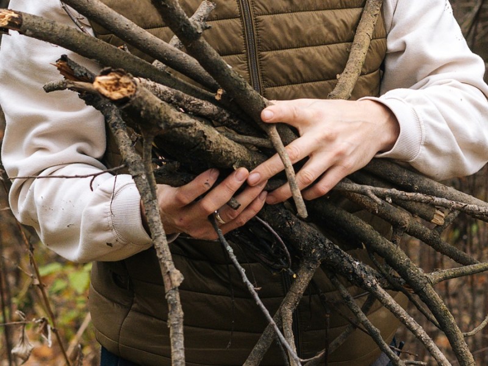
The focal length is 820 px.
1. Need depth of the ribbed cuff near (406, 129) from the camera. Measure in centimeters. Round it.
101 cm.
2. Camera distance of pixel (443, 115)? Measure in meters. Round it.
1.05 m.
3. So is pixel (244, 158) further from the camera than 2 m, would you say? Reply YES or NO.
NO.
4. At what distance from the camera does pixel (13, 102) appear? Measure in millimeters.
1057 mm.
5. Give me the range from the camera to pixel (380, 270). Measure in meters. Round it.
1.05 m.
